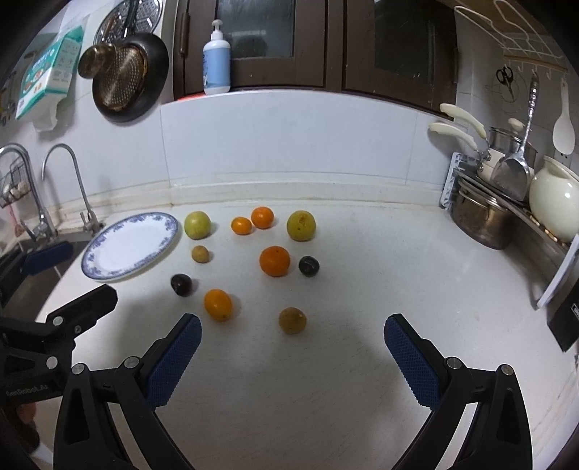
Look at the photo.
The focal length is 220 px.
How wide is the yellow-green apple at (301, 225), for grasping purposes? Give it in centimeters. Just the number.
4.7
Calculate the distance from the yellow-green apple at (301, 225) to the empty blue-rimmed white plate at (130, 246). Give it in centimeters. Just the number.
31.7
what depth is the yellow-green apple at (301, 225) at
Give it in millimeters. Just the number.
342
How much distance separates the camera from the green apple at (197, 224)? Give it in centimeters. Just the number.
34.7
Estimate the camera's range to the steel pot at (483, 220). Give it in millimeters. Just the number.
364
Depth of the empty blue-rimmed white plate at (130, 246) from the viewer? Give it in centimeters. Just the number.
33.8
